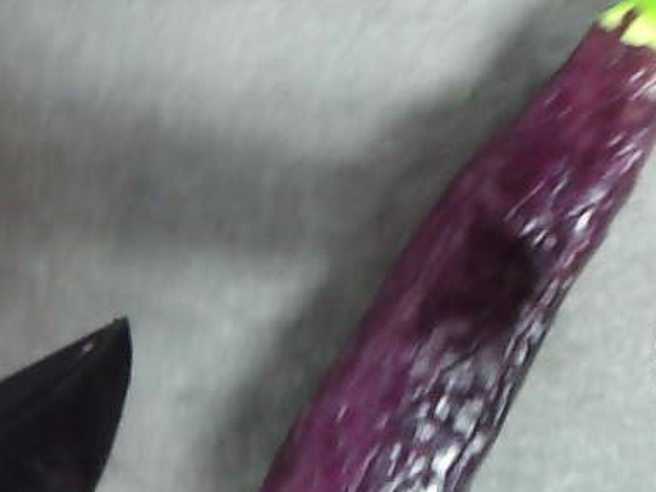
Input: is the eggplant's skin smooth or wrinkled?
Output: wrinkled and shiny
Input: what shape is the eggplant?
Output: It's long and slender, narrowing toward the stem end.
Input: Is the surface at (302, 204) less than 100 millimetres away from where the picture was taken?
Output: Nope
Input: Camera-to-eggplant located at (480, 323) range?
Output: The eggplant located at (480, 323) sits 160 millimetres from the camera.
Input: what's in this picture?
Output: A long purple eggplant with a green stem end lies on a gray surface, with a dark pointed gripper tip at the lower left.
Input: how far is the eggplant located at (480, 323) from the surface at (530, 97) in real life
Output: distance from the surface at (530, 97) to the eggplant located at (480, 323) is roughly 60 millimetres
